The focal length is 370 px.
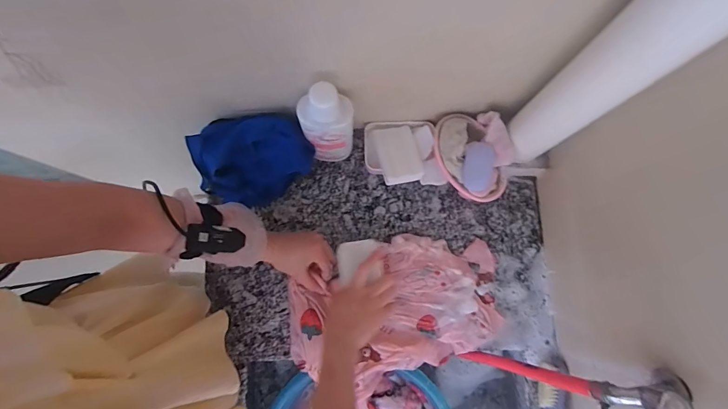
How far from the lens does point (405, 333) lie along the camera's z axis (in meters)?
0.618

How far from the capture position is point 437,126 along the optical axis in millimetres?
620

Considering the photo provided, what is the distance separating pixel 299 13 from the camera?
0.376 meters

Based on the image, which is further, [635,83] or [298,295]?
[298,295]

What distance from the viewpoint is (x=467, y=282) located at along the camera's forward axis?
62.2 centimetres

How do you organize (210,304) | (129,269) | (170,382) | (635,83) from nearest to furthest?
1. (635,83)
2. (170,382)
3. (129,269)
4. (210,304)

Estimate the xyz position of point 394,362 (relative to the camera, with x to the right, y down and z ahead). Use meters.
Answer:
(0.050, 0.260, 0.605)

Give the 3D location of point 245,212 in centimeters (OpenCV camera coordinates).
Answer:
(-18.1, 1.2, 56.3)

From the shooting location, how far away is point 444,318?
0.610 m

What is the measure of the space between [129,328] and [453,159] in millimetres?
499

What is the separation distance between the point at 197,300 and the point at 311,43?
40.9 cm

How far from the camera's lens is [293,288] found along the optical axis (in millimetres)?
616

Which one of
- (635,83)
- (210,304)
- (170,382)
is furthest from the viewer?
(210,304)

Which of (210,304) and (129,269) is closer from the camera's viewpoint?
(129,269)

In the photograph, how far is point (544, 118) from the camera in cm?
51.0

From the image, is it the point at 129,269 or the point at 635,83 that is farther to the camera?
the point at 129,269

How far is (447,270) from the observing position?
628 mm

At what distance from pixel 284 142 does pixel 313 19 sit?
20.8cm

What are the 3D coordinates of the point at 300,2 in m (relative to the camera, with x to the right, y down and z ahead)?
(-0.062, -0.198, 0.361)

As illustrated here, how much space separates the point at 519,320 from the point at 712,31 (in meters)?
0.487

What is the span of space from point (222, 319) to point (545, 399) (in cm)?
52.4

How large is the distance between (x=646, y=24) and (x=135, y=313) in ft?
2.013

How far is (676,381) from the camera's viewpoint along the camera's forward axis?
0.393m
